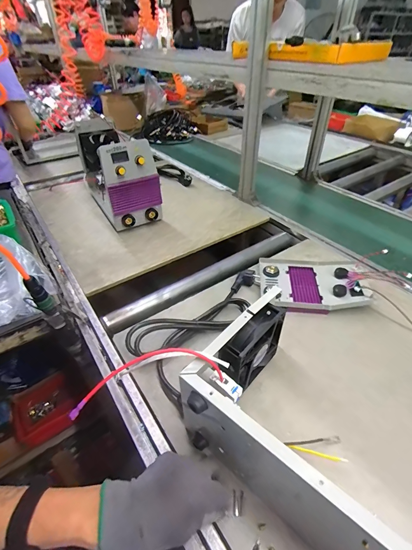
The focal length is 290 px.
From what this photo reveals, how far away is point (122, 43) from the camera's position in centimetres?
177.4

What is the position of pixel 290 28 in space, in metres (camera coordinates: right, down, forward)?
(0.532, -1.553, 1.801)

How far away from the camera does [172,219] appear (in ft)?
3.052

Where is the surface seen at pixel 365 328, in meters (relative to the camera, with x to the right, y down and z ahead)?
(0.318, 0.106, 0.570)

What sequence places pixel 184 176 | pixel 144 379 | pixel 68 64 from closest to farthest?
pixel 144 379 < pixel 184 176 < pixel 68 64

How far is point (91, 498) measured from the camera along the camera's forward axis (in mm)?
314

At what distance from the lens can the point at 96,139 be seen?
991 millimetres

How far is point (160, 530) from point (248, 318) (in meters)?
0.260

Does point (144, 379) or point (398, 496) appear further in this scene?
point (144, 379)

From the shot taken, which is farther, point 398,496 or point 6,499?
point 398,496

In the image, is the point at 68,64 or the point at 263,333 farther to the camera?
the point at 68,64

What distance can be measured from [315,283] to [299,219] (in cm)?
48.2

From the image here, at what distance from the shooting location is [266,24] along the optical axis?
2.327ft

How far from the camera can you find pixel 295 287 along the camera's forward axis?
660mm

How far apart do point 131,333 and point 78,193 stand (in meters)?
0.747

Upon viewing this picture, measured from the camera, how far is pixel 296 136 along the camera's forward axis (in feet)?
5.749

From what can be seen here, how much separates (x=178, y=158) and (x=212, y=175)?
24.1cm

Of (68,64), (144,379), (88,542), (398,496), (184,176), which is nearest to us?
(88,542)

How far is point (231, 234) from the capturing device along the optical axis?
876mm

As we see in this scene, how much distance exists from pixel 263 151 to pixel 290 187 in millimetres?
442

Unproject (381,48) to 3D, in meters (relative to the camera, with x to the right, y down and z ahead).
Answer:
(0.452, -0.583, 0.736)

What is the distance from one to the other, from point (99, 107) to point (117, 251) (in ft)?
4.630

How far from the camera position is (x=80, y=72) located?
188.7 cm
